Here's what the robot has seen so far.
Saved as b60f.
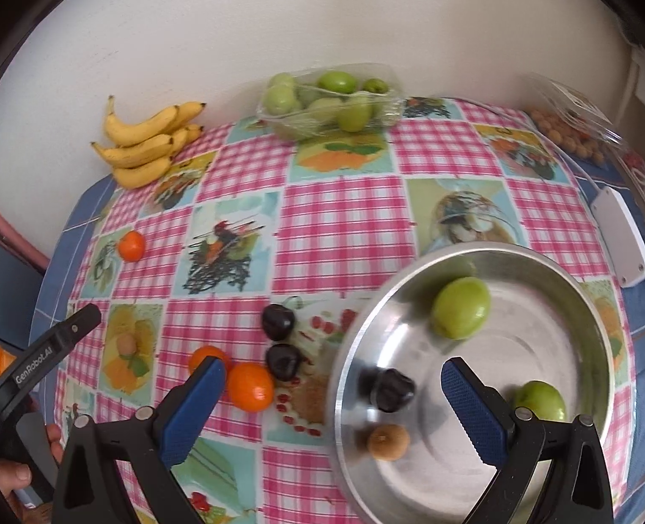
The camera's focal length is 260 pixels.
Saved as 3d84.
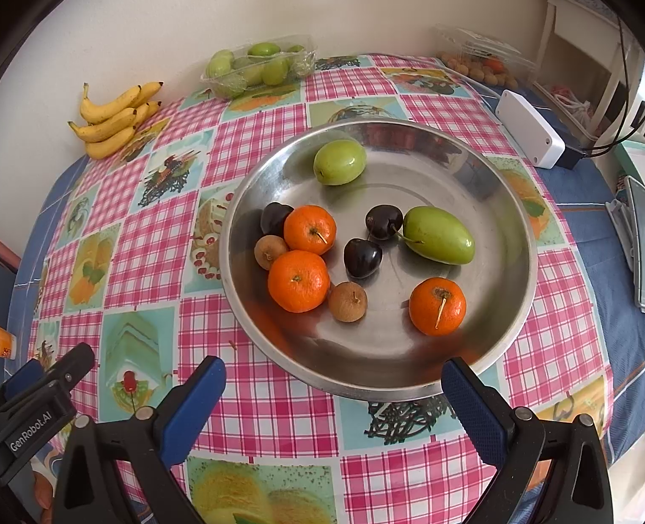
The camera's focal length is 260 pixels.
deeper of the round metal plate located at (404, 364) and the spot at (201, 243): the spot at (201, 243)
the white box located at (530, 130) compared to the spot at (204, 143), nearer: the white box located at (530, 130)
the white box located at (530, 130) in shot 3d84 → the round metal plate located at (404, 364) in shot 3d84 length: 30.4 cm
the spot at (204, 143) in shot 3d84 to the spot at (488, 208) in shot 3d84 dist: 33.4 cm
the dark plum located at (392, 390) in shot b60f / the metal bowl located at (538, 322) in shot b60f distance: 13.9 cm
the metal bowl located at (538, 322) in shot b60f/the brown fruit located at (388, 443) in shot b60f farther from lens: the metal bowl
